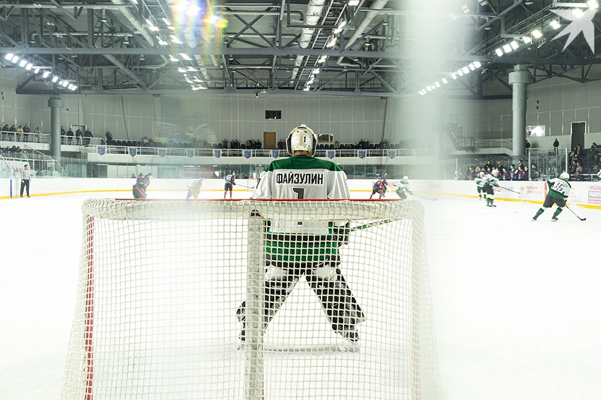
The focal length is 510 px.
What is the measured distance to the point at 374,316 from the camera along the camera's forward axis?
3.38 metres

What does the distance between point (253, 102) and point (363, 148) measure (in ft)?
25.2

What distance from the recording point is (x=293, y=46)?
20.6 metres

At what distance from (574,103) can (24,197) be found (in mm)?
26664

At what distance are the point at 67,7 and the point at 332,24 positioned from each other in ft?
25.1

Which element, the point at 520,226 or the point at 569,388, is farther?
the point at 520,226

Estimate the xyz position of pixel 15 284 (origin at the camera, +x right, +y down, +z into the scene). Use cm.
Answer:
(-250, 74, 450)

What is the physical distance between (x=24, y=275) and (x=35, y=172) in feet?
56.7

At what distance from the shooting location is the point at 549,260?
5921 millimetres

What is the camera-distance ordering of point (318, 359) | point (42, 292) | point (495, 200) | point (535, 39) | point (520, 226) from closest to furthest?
point (318, 359), point (42, 292), point (520, 226), point (535, 39), point (495, 200)

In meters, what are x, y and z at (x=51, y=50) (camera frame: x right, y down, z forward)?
(-8.25, -4.95, 17.02)

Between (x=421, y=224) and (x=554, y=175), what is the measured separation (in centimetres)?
1556

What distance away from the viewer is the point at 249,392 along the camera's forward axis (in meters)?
1.81

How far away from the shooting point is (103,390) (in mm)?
2231

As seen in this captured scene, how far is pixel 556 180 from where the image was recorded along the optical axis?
33.2ft

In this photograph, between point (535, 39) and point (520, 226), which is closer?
point (520, 226)

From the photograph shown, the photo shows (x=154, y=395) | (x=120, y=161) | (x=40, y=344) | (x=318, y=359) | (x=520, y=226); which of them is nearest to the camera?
(x=154, y=395)

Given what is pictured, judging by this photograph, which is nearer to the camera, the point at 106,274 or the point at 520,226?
the point at 106,274

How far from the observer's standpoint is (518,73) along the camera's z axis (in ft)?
69.6

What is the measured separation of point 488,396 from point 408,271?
65cm

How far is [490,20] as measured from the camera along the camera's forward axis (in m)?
15.5

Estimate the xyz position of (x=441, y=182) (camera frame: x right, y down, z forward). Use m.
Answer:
(0.55, -0.07, 2.00)

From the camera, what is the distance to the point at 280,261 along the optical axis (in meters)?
2.10
